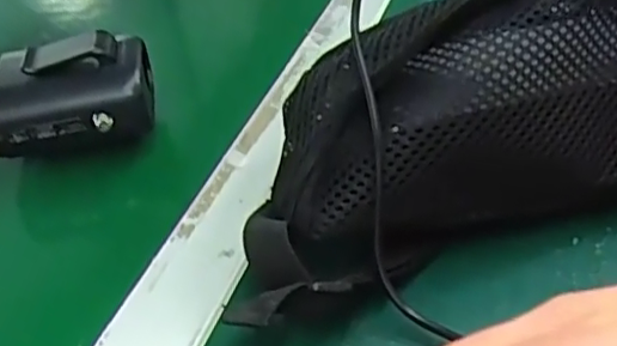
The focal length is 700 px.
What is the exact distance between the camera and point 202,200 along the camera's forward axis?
327 millimetres

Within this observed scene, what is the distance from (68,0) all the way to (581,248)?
1046 mm

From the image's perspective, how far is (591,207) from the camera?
286mm

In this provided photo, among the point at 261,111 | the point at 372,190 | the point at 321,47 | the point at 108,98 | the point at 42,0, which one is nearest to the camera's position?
the point at 372,190

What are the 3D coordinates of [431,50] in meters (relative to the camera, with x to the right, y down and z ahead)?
(0.047, -0.046, 0.266)

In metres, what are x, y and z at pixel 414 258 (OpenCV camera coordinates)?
(0.041, 0.033, 0.270)

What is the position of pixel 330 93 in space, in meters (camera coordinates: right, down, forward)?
(0.008, -0.030, 0.266)

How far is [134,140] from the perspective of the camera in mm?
368

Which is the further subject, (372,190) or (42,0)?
(42,0)

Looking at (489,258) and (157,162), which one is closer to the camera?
(489,258)

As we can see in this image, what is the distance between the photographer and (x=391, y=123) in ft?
0.854

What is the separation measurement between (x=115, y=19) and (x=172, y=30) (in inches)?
3.81

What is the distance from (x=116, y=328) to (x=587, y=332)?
18.7 centimetres

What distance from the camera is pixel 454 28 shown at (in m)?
0.263

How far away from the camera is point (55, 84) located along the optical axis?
355mm

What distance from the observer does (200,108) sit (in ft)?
4.139

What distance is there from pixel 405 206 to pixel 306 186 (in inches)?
1.51

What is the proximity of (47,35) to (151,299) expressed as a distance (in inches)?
40.30

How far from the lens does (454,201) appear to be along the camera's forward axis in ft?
0.887

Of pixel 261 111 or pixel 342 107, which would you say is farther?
pixel 261 111

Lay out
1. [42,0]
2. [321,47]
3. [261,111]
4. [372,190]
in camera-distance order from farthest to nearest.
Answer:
[42,0], [321,47], [261,111], [372,190]

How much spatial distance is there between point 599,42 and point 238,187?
0.554 feet

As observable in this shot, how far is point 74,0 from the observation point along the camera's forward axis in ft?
3.736
